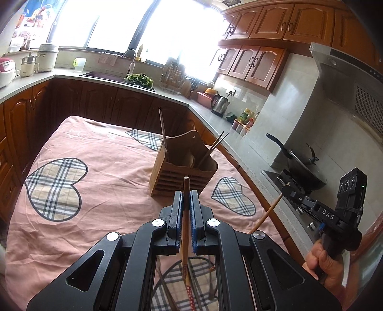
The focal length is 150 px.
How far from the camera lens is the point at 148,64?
4.923 feet

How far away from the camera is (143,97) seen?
1.246 metres

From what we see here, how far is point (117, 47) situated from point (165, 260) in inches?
85.17

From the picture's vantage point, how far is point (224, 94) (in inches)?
70.17

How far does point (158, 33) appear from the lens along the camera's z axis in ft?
4.661

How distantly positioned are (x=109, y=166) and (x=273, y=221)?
2.087 ft

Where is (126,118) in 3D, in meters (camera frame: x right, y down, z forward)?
(-0.552, -0.373, 1.318)

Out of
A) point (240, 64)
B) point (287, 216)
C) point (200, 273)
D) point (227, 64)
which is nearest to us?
point (200, 273)

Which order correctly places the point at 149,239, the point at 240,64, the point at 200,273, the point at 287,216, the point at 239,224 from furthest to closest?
1. the point at 240,64
2. the point at 287,216
3. the point at 239,224
4. the point at 200,273
5. the point at 149,239

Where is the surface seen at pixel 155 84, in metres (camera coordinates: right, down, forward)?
(-0.350, -0.903, 1.653)

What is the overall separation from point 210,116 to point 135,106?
71.9cm

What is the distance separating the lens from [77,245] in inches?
7.07

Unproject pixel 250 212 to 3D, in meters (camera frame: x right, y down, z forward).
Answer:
(0.239, 0.198, 0.466)

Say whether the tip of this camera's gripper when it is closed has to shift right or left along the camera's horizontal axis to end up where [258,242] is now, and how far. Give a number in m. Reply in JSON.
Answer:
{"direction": "right", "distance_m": 0.039}

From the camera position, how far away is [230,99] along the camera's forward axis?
167.0 centimetres

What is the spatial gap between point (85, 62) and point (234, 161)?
1910mm

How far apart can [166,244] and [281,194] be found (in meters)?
0.219

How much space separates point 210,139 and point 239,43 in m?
1.164

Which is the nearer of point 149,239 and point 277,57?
point 149,239

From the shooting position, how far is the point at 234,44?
4.069ft

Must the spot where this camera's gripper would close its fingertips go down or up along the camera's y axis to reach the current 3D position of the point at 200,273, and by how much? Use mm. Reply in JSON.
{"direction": "down", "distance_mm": 211}

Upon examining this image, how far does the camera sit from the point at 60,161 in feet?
0.996

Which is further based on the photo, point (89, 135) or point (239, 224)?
point (89, 135)

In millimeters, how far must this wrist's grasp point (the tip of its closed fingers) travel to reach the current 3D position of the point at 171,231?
55

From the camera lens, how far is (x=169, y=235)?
75 millimetres

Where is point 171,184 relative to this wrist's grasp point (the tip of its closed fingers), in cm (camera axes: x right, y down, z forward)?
(-3.2, 3.5, 23.7)

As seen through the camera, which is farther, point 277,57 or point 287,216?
point 277,57
